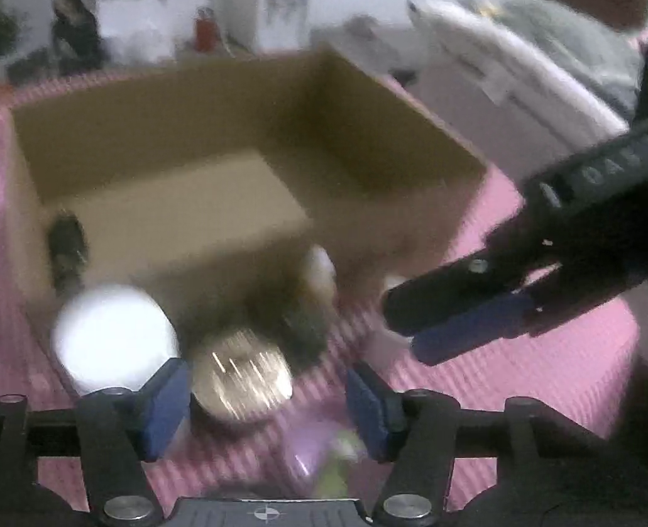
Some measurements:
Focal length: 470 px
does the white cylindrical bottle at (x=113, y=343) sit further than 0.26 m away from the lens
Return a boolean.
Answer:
False
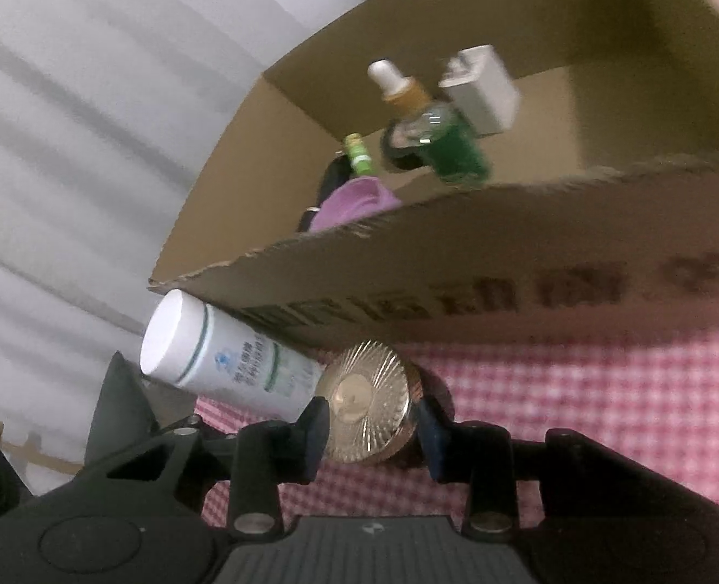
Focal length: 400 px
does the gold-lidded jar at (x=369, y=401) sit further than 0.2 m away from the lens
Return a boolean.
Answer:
False
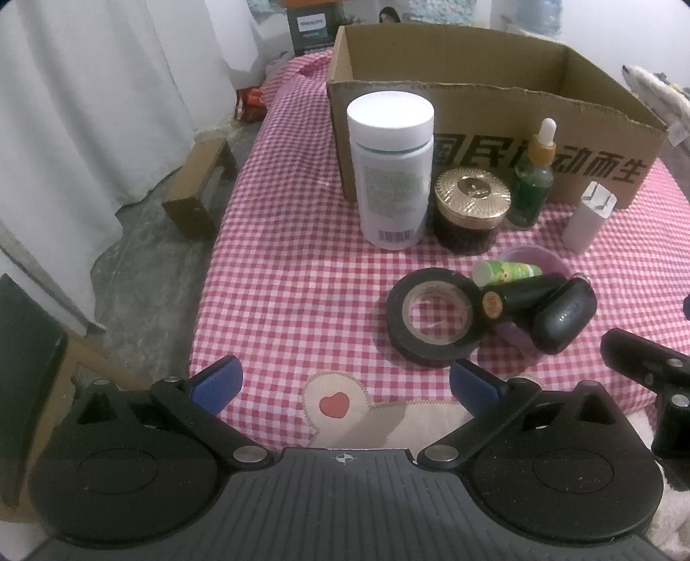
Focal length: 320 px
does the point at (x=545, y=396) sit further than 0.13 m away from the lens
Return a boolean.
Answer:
False
